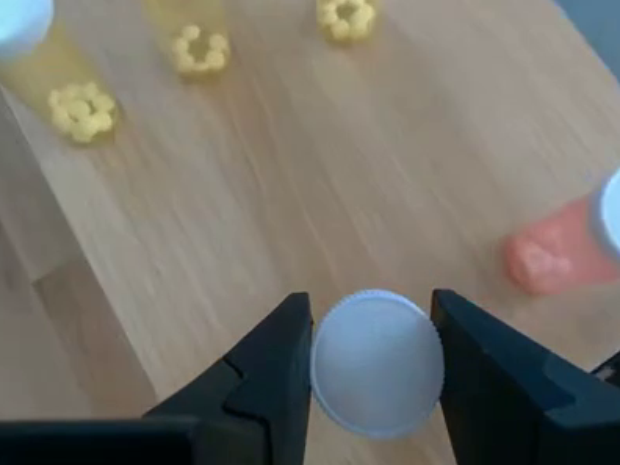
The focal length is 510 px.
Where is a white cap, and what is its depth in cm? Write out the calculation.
Location: (376, 367)
Opposite edges: (371, 437), (383, 292)
Size in pixels = √((383 − 371)² + (437 − 292)²) = 145 px
Physical size ≈ 2.6 cm
Depth = focal length × physical size ÷ size in pixels = 510 × 2.6 ÷ 145 = 9.1 cm
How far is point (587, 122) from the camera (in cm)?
18.6
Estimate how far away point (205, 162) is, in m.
0.173
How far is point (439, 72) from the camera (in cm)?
18.7
